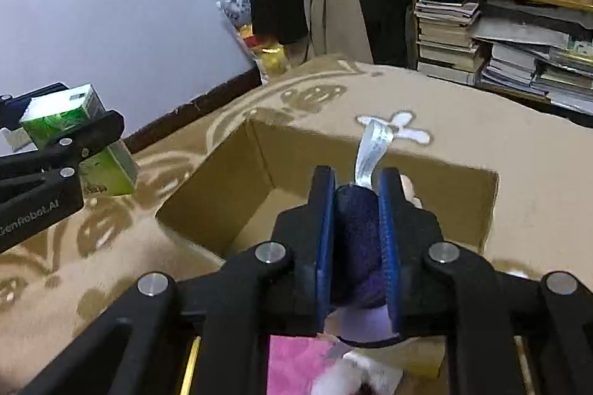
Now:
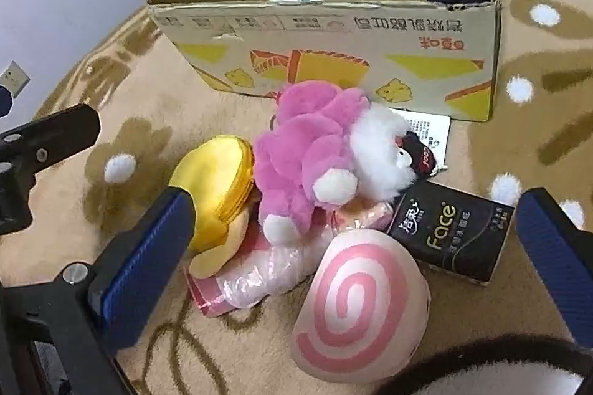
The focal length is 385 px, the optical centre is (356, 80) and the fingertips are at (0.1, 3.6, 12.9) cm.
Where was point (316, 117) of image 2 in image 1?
[286, 368]
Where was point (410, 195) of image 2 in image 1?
out of view
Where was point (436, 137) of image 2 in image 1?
[387, 385]
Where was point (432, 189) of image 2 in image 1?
out of view
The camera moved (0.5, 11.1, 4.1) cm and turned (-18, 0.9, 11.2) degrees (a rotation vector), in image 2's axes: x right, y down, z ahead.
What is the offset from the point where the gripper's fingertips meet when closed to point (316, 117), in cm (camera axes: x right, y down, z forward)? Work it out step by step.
In image 1: (286, 368)
Lens distortion: too large to triangulate
Depth ≈ 22.0 cm
Right of the camera = (x − centre x) × depth ÷ focal length = (316 − 356) × 22.0 ÷ 385 = -2.3 cm
Down from the camera = (y − centre y) × depth ÷ focal length = (117 − 80) × 22.0 ÷ 385 = 2.1 cm
Offset = (right, down, depth) − fingertips = (-2.3, 2.1, 22.0) − (0.1, 3.6, 12.9) = (-2.4, -1.5, 9.1) cm
Between the fingers? no
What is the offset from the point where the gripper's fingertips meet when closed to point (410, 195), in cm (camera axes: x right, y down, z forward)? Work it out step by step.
In image 1: out of view, so can't triangulate
Depth ≈ 21.6 cm
Right of the camera ≈ 3.1 cm
Down from the camera ≈ 6.8 cm
Offset = (right, down, depth) − fingertips = (3.1, 6.8, 21.6) − (0.1, 3.6, 12.9) = (3.0, 3.2, 8.7) cm
Between the fingers? no
